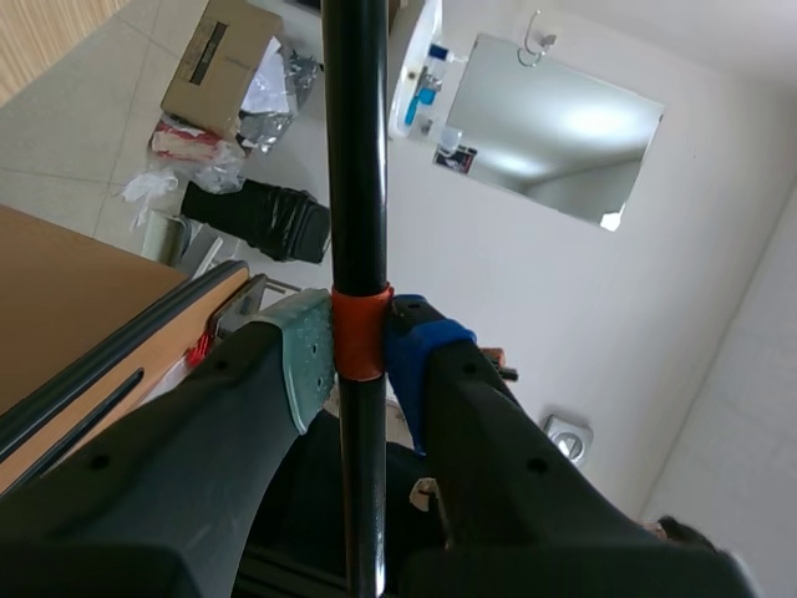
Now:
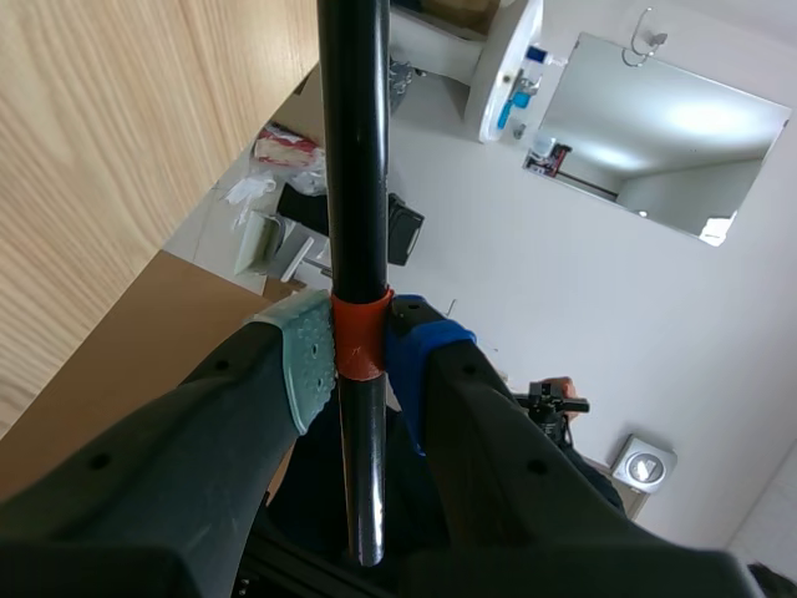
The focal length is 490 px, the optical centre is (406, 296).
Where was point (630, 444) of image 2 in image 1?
[551, 424]
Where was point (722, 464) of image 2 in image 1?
[633, 435]
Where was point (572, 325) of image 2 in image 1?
[489, 315]
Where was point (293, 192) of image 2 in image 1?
[198, 191]
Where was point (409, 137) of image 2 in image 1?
[318, 135]
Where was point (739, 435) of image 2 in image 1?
[645, 407]
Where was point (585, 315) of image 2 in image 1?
[501, 304]
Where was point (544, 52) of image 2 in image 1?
[446, 50]
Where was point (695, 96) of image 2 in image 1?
[585, 94]
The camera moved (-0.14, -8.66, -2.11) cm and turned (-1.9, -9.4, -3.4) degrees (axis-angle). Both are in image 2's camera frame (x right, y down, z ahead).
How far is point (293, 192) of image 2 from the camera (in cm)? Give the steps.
Same point in image 1: (198, 191)
Lens distortion: small
Corrected for the turn = (198, 191) rotated by (1.9, 9.4, 3.4) degrees = (293, 170)
Parallax in y = 170 − 192 = -22 px
Pixels from centre = 170 − 296 = -126 px
Depth = (focal length × move down − pixels from centre × move ahead) / parallax = (490 × (-8.66) − (-126) × (-2.11)) / (-22) = (-4243.4 − 265.86) / (-22) = -4509.26 / (-22) = 205.0 cm
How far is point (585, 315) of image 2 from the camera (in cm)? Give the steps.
Same point in image 1: (501, 304)
Lens distortion: small
Corrected for the turn = (501, 304) rotated by (1.9, 9.4, 3.4) degrees = (588, 296)
Parallax in y = 296 − 315 = -19 px
Pixels from centre = 296 − 296 = 0 px
Depth = (focal length × move down − pixels from centre × move ahead) / parallax = (490 × (-8.66) − 0 × (-2.11)) / (-19) = (-4243.4 − 0) / (-19) = -4243.4 / (-19) = 223.3 cm
